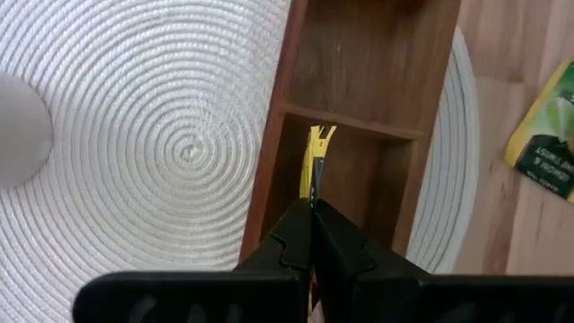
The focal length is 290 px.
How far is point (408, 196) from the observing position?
139mm

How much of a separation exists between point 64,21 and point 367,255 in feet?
0.719

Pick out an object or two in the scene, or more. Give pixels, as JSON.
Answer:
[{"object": "yellow-green tea sachet", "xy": [315, 161]}]

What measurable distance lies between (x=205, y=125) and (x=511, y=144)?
199mm

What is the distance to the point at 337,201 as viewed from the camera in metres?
0.178

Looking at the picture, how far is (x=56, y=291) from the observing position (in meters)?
0.184

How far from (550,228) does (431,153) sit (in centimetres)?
9.7

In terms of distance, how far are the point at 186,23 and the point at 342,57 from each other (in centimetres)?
9.8

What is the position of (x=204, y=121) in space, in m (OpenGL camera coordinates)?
(-0.053, 0.027, -0.181)

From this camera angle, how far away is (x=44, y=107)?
0.577 feet

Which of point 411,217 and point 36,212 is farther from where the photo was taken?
point 36,212

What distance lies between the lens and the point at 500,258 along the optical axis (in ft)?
0.634

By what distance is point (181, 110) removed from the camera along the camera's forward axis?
181 millimetres

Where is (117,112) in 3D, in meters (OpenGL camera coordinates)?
(-0.107, 0.032, -0.180)

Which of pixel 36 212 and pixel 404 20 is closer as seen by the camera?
pixel 404 20

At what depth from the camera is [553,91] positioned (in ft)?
0.608

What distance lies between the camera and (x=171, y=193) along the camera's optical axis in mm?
183

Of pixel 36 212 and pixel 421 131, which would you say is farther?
pixel 36 212
